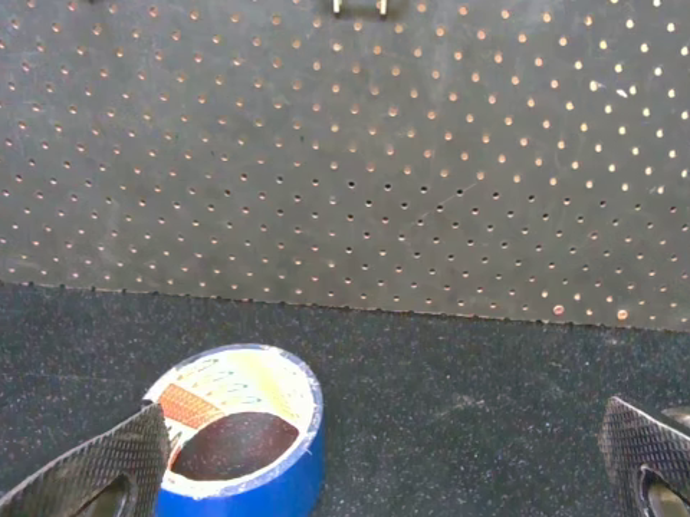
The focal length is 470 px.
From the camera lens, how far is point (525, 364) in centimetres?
32.7

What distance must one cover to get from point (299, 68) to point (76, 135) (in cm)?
16.9

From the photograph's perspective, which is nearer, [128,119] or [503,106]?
[503,106]

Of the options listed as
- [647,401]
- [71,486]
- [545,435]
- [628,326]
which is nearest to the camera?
[71,486]

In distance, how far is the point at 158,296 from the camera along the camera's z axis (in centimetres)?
39.7

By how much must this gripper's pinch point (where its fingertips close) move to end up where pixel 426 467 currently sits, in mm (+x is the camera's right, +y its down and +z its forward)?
(36, 85, 158)

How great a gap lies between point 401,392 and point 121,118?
10.56 inches

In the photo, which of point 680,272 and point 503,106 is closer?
point 503,106

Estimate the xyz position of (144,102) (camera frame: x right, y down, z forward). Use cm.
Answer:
(-13.5, -10.6, 33.3)

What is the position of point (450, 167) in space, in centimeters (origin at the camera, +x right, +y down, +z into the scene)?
(7.4, -6.3, 32.2)

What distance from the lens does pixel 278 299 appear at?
1.272 ft

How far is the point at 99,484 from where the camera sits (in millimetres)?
77

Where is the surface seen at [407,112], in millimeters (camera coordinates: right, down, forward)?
(42, -97, 311)

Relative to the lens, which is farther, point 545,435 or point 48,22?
point 48,22

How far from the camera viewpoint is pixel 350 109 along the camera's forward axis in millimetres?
315

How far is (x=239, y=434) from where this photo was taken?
278mm

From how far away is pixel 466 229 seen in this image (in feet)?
1.116

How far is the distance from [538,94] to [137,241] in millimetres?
313

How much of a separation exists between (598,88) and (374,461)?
0.877ft

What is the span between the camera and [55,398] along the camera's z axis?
0.994 ft

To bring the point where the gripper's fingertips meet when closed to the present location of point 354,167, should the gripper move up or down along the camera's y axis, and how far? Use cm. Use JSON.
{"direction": "up", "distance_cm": 9.5}

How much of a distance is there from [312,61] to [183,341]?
0.214 meters

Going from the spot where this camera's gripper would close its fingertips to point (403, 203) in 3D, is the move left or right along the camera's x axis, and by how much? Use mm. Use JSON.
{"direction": "right", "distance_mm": 33}

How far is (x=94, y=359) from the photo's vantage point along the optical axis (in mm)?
333

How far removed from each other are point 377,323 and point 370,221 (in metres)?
0.080

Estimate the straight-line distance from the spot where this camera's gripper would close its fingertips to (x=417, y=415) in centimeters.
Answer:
20.3

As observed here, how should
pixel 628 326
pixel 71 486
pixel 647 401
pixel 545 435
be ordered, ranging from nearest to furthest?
pixel 71 486 → pixel 545 435 → pixel 647 401 → pixel 628 326
